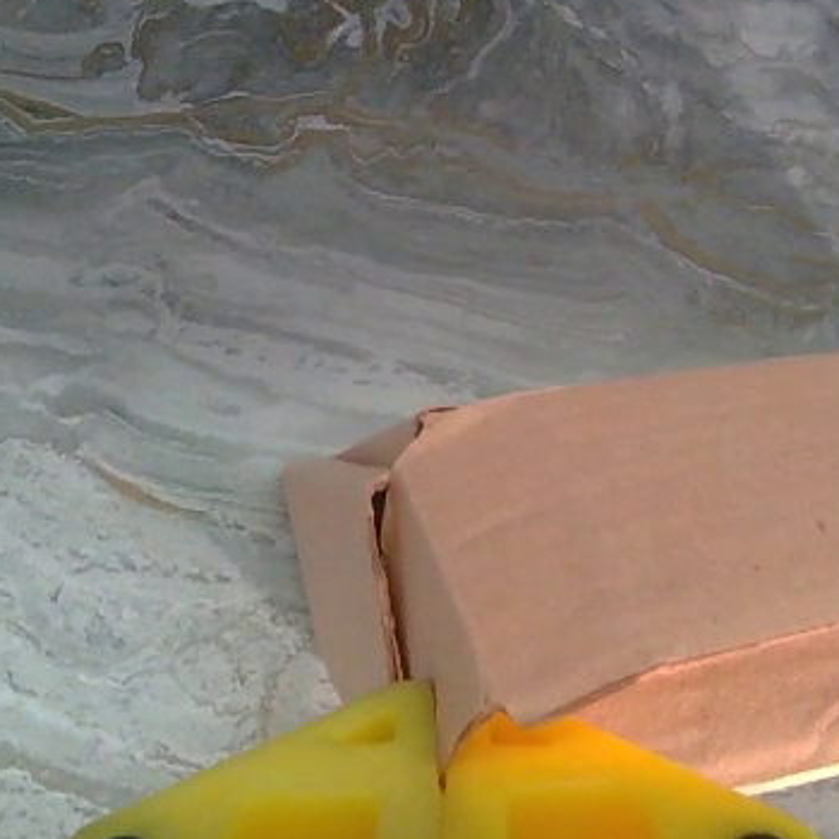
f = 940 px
**How far is the paper box near (794, 506) from the end effector fingertips?
A) 9.1 centimetres
B) 4.6 centimetres**
B) 4.6 centimetres

